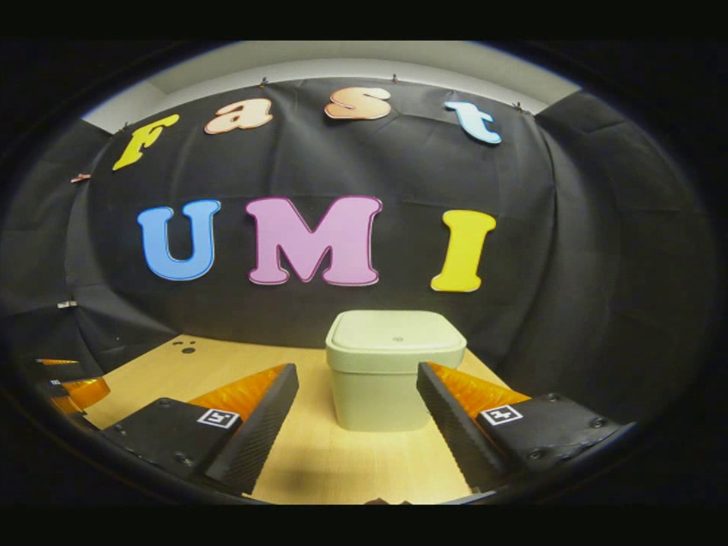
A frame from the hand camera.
Q1. How much distance lies between point column 522, row 309 and the bin at pixel column 377, row 398, point to point? Tell me briefly.
A1. Estimated: 687 millimetres.

Q2. Give me the range from the camera to point column 256, row 136. Tell me briefly.
A2. Point column 256, row 136 sits about 491 millimetres away.

Q3. How far is point column 256, row 136 from point column 281, row 401? Tell me briefly.
A3. The distance is about 724 millimetres.

Q4. What depth would a depth sensor at the camera report for the bin at pixel column 377, row 398? Tell me briefly.
A4. Roughly 312 millimetres.

Q5. How far into the scene is point column 301, row 326, counting from the camera? Tell me briefly.
A5. Its depth is about 682 millimetres.

Q6. For the log: distance between point column 514, row 393 and point column 404, row 211? Tell me briefly.
A6. Straight line: 567 millimetres.

